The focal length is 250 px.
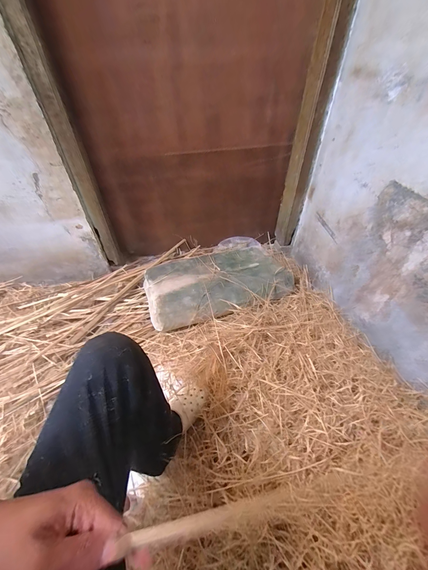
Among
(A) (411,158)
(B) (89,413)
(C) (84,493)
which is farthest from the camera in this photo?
(A) (411,158)

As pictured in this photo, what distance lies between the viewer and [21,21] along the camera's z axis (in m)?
0.640

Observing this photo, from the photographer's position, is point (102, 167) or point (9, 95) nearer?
point (9, 95)

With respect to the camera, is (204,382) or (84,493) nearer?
(84,493)

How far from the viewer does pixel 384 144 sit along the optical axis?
0.673 m

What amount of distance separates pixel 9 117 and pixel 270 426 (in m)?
1.179

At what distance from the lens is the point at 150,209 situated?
122.0cm

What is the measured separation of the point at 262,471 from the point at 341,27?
1235 millimetres

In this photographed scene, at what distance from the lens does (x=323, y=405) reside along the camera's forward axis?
0.699 m

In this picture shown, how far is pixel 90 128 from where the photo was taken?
3.091 feet

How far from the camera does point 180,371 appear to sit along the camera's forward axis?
2.868ft

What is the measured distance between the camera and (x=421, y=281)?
617 millimetres

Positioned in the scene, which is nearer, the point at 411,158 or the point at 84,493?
the point at 84,493

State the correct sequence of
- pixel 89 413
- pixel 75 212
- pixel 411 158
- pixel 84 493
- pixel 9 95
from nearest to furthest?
pixel 84 493, pixel 89 413, pixel 411 158, pixel 9 95, pixel 75 212

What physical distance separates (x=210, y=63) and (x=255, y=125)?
0.248 metres

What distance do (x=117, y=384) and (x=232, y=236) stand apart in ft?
3.331

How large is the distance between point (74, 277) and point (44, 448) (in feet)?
3.115

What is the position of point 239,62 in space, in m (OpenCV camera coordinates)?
(0.085, -0.742, 0.842)

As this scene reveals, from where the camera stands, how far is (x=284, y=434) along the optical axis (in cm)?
68.7

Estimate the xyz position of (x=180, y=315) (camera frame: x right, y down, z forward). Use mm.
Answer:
(-129, 115, 960)

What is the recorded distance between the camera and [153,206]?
120.8cm

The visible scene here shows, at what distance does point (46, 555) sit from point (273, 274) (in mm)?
955

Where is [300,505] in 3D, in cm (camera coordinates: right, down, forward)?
(18.3, 46.6, 53.3)
